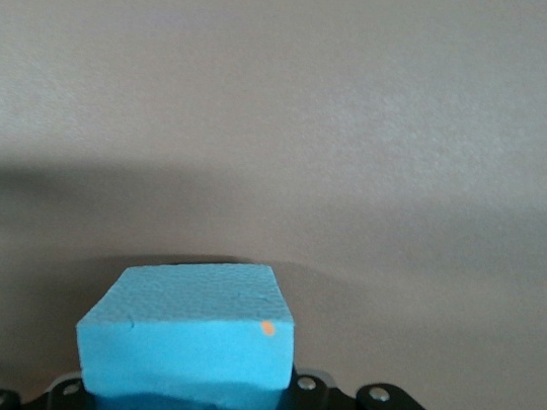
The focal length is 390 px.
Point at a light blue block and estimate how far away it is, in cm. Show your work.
Location: (189, 332)
Edges: (78, 338), (293, 338)
Apparent span = 293 − 78 = 215 px
True span ≈ 5.6 cm
Depth = focal length × true span / apparent span = 390 × 5.6 / 215 = 10.2 cm
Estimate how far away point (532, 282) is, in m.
0.180
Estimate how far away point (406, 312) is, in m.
0.184
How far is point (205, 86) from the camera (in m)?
0.178
